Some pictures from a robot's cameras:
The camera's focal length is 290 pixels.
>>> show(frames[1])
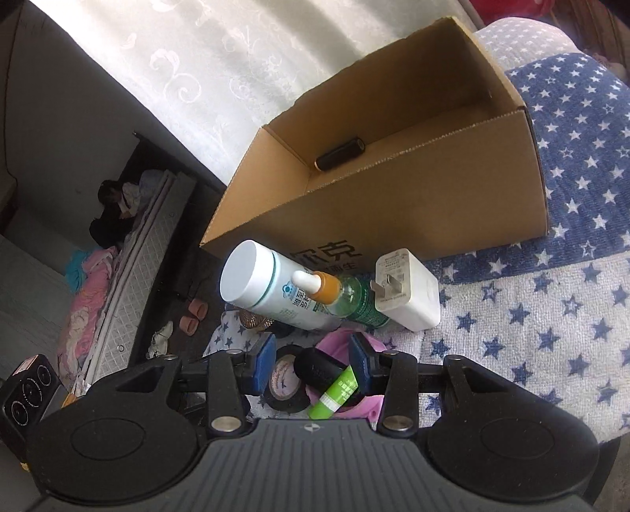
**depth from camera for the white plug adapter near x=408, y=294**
7 inches

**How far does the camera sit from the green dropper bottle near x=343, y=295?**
8 inches

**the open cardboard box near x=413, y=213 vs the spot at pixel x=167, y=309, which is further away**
the spot at pixel x=167, y=309

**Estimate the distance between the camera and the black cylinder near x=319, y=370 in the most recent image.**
8 inches

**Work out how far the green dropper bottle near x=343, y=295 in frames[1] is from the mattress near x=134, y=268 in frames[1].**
75 inches

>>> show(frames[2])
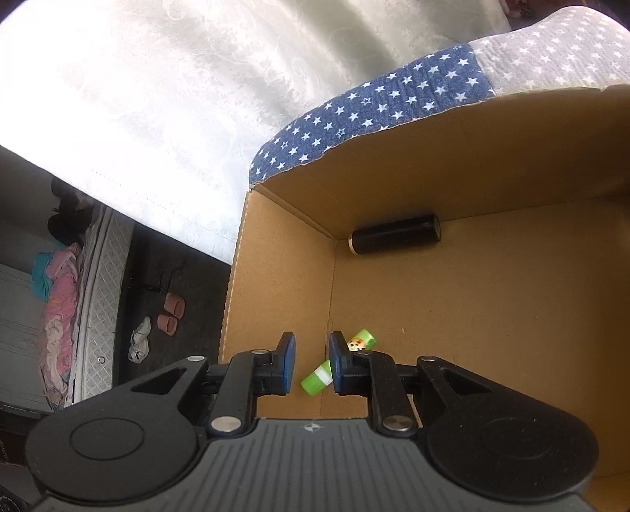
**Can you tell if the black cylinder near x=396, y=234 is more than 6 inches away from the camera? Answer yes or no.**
yes

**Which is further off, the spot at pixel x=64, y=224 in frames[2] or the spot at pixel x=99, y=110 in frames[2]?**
the spot at pixel x=64, y=224 in frames[2]

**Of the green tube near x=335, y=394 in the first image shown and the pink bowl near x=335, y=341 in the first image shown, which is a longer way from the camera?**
the pink bowl

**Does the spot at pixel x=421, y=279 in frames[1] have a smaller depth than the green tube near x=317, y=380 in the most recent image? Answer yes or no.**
yes

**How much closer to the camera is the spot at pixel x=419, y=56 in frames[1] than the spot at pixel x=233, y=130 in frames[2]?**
6 inches

